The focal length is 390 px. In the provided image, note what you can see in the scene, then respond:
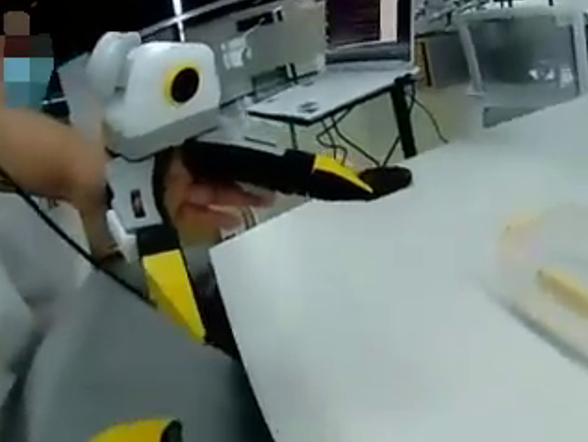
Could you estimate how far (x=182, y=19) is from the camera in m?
5.107

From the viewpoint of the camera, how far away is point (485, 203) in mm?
476

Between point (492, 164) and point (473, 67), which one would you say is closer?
point (492, 164)

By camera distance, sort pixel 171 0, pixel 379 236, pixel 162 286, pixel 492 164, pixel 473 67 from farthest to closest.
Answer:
pixel 171 0, pixel 473 67, pixel 492 164, pixel 379 236, pixel 162 286

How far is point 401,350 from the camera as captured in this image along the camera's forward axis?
317 mm

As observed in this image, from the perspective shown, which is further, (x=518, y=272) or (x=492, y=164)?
(x=492, y=164)

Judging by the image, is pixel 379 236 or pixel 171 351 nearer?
pixel 171 351

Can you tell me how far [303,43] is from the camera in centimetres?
521.3

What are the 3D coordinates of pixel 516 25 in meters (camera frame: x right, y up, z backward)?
(0.705, 0.687, -1.045)

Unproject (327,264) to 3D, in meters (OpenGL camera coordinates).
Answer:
(0.041, -0.054, -0.479)

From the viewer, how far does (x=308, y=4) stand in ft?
16.402

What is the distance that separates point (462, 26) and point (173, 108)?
4.496 feet

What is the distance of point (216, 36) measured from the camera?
5.235 metres

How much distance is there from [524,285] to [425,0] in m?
5.939

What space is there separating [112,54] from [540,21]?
128.6 cm

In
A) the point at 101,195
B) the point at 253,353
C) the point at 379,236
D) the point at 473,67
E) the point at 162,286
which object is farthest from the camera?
the point at 473,67

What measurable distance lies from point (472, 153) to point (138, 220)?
0.606 metres

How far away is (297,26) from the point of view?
5139 millimetres

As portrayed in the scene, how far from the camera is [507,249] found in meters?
0.377

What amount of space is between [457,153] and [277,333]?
47.3 cm

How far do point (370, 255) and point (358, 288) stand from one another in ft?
0.210

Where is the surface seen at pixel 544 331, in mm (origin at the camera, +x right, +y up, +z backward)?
(205, -94, -268)

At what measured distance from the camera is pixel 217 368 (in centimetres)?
36.4
